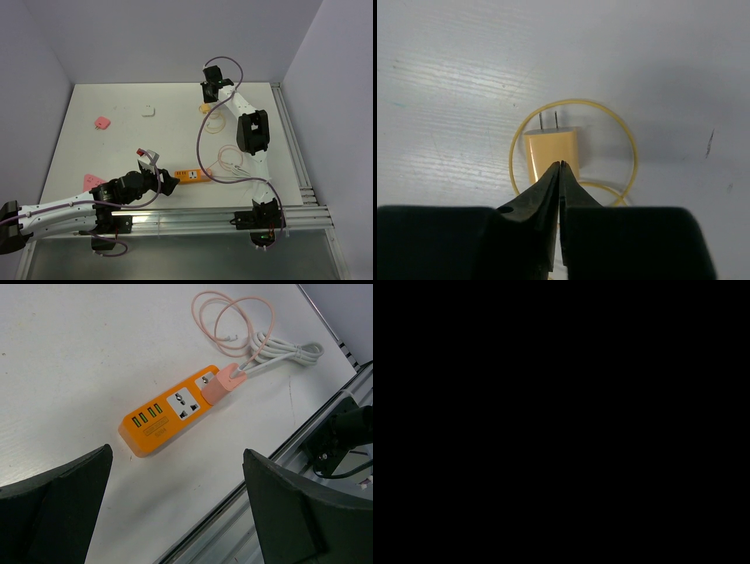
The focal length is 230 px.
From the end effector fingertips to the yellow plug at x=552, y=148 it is 3.2cm.
